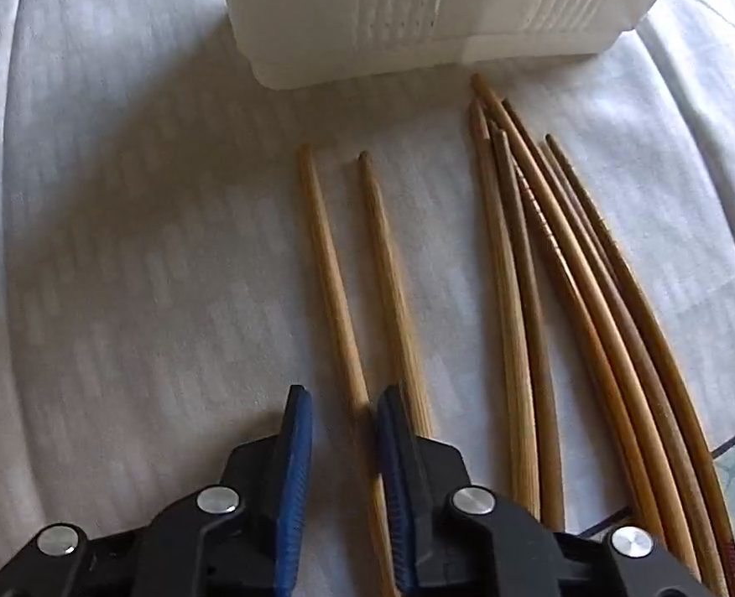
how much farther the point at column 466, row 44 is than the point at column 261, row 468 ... 48 millimeters
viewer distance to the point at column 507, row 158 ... 145 millimeters
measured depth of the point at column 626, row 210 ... 148 millimeters
